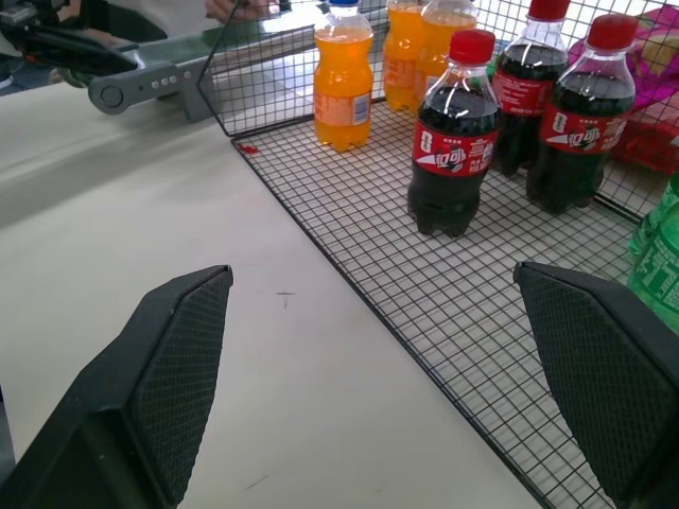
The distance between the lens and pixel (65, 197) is 40.3 cm.
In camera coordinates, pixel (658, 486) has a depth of 6.3 cm.
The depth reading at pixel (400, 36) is 47.3 cm.
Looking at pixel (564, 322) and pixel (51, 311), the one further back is pixel (51, 311).
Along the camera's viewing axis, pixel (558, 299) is 8.4 cm out.
